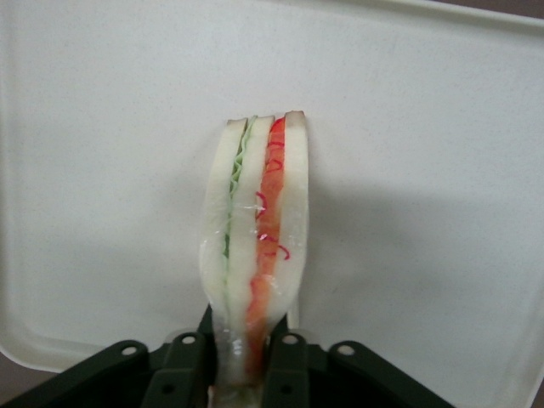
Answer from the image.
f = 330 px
When you look at this picture and think about how far things are from the camera, which would you say is nearer, point (45, 18) or point (298, 221)?
point (298, 221)
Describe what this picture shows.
A black gripper holds a clear-wrapped sandwich with green and orange-red fillings over a white tray.
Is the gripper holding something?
Yes, it is.
Depth reading at point (387, 265)? In cm, please. No need to be exact.
21 centimetres
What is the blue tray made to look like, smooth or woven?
The tray is white, not blue, and looks smooth.
